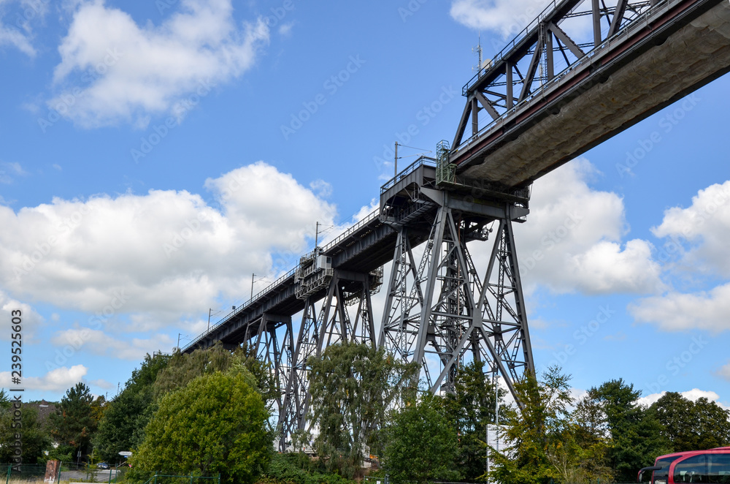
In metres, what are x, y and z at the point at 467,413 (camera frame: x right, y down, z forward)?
(5.32, 8.87, 33.34)

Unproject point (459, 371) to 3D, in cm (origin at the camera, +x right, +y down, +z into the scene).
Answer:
(512, 698, 3488)

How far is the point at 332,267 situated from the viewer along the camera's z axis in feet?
162

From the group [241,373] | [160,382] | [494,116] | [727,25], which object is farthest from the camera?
[160,382]

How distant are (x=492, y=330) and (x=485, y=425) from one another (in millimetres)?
5583

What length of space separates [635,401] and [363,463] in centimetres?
2468

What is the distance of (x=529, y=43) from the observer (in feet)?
105

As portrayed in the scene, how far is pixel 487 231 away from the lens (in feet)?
126

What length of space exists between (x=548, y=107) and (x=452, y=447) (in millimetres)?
15485

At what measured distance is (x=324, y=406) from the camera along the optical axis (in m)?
33.5

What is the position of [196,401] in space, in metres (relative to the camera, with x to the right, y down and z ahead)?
(-7.99, 7.51, 30.44)

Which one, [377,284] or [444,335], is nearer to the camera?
[444,335]

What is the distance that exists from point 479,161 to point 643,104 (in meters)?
8.99

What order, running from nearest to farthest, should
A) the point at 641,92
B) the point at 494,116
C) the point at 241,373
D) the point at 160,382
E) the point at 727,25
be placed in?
the point at 727,25
the point at 641,92
the point at 494,116
the point at 241,373
the point at 160,382

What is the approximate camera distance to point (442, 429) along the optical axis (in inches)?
1092

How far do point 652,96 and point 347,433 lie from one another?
836 inches

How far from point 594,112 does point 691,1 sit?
6.33 m

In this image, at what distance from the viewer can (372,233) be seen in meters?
44.1

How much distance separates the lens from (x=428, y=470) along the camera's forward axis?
27.4m

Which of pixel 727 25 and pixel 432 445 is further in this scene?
pixel 432 445

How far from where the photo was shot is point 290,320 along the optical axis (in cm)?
6612

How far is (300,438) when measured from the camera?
111 feet

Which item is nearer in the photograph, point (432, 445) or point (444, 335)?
point (432, 445)
